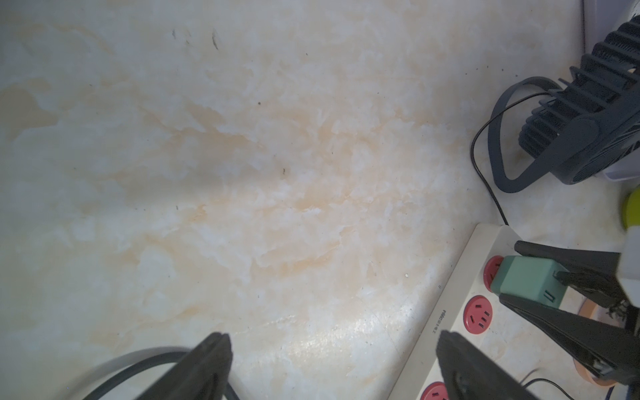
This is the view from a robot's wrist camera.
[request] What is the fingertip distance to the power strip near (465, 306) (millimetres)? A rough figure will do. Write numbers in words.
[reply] one hundred ninety-two millimetres
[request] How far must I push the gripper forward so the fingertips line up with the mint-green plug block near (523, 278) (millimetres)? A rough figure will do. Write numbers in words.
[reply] eighty-eight millimetres
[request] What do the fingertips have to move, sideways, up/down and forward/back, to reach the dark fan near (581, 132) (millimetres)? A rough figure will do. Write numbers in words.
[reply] right: two hundred eight millimetres, then up: fifty-nine millimetres, then forward: one hundred twenty-seven millimetres
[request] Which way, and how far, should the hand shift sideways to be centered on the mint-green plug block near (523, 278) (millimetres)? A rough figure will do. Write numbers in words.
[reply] right: one hundred seventy-four millimetres
